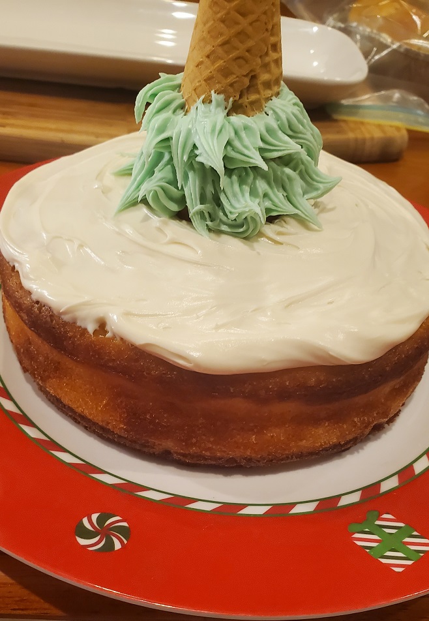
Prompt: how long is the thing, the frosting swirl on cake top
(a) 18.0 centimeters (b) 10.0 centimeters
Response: (b) 10.0 centimeters

